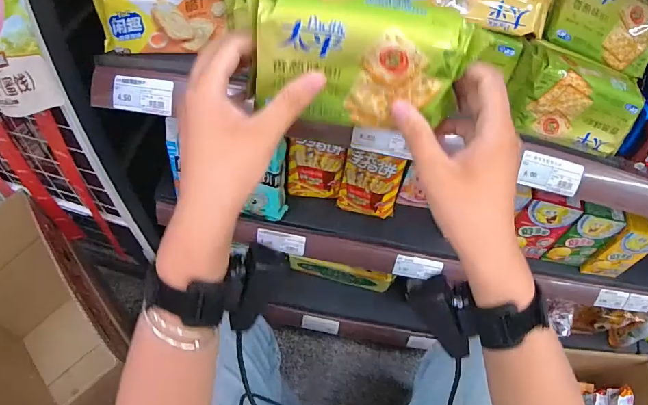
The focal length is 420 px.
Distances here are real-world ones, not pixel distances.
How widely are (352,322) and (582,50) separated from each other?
2.364 ft

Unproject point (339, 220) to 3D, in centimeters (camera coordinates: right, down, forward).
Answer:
(2.5, 2.8, 68.1)

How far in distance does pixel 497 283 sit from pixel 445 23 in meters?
0.167

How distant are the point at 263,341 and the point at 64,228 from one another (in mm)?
439

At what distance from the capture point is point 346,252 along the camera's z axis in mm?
678

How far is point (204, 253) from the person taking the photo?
10.04 inches

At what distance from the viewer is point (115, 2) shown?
375 millimetres

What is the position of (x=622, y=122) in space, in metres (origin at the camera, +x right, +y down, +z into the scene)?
(0.302, -0.082, 0.346)

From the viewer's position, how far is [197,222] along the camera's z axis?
0.248 meters

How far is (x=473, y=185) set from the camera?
0.242m

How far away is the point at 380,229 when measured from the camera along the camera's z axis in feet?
2.220

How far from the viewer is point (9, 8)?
0.267 metres

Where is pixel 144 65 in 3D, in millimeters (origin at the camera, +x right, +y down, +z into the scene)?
(-196, -147, 414)

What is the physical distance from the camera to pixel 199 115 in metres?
0.242

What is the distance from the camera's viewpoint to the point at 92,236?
2.338ft

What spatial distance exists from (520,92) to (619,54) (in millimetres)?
123
